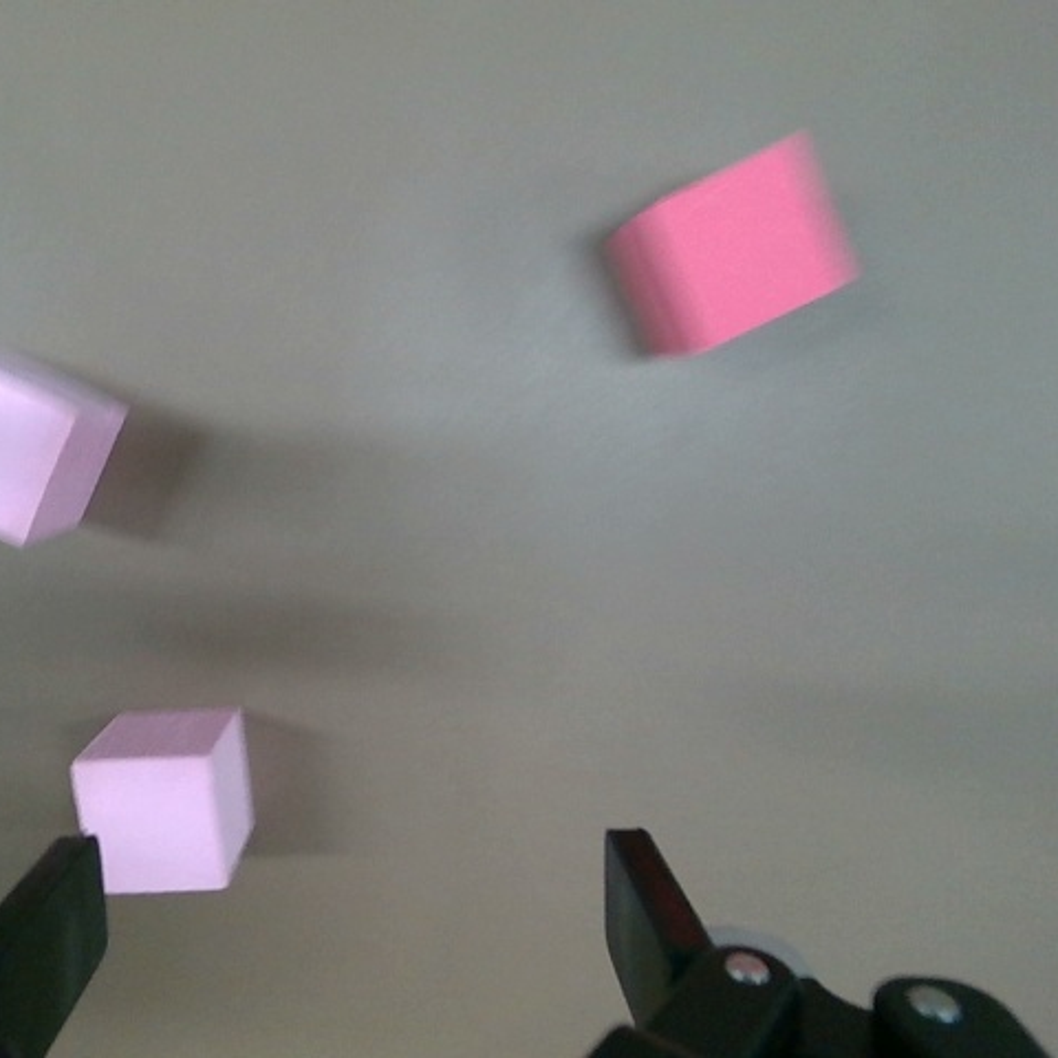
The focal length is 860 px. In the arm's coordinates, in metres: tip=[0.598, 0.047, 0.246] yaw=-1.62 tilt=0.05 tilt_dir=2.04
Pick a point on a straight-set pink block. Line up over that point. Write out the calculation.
Straight-set pink block: pixel (164, 799)
Going straight down, the gripper lands at: (406, 584)
Gap right in the image ≈ -0.102 m
Gap up in the image ≈ -0.078 m
Image right, in the arm's axes = (cos(yaw), sin(yaw)) = (cos(-1.62), sin(-1.62)) = (-0.049, -0.999)
Image up, in the arm's axes = (-sin(yaw), cos(yaw)) = (0.999, -0.049)
Move = gap right * image right + gap up * image up = -0.102 * (-0.049, -0.999) + (-0.078) * (0.999, -0.049) = (-0.073, 0.106) m
New position = tip + move = (0.598, 0.047) + (-0.073, 0.106) = (0.525, 0.153) m
Distance to move = sqrt((-0.073)^2 + 0.106^2) = 0.129 m
Lined up already (within 0.02 m)? 0.129 >= 0.02, so no
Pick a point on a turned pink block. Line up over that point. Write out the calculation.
Turned pink block: pixel (1, 441)
Going straight down, the gripper lands at: (406, 584)
Gap right in the image ≈ -0.165 m
Gap up in the image ≈ 0.073 m
Image right, in the arm's axes = (cos(yaw), sin(yaw)) = (cos(-1.62), sin(-1.62)) = (-0.049, -0.999)
Image up, in the arm's axes = (-sin(yaw), cos(yaw)) = (0.999, -0.049)
Move = gap right * image right + gap up * image up = -0.165 * (-0.049, -0.999) + 0.073 * (0.999, -0.049) = (0.081, 0.161) m
New position = tip + move = (0.598, 0.047) + (0.081, 0.161) = (0.679, 0.208) m
Distance to move = sqrt(0.081^2 + 0.161^2) = 0.180 m
Lined up already (within 0.02 m)? 0.180 >= 0.02, so no
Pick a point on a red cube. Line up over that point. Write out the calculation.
Red cube: pixel (730, 243)
Going straight down, the gripper lands at: (406, 584)
Gap right in the image ≈ 0.128 m
Gap up in the image ≈ 0.144 m
Image right, in the arm's axes = (cos(yaw), sin(yaw)) = (cos(-1.62), sin(-1.62)) = (-0.049, -0.999)
Image up, in the arm's axes = (-sin(yaw), cos(yaw)) = (0.999, -0.049)
Move = gap right * image right + gap up * image up = 0.128 * (-0.049, -0.999) + 0.144 * (0.999, -0.049) = (0.138, -0.135) m
New position = tip + move = (0.598, 0.047) + (0.138, -0.135) = (0.736, -0.088) m
Distance to move = sqrt(0.138^2 + (-0.135)^2) = 0.193 m
Lined up already (within 0.02 m)? 0.193 >= 0.02, so no
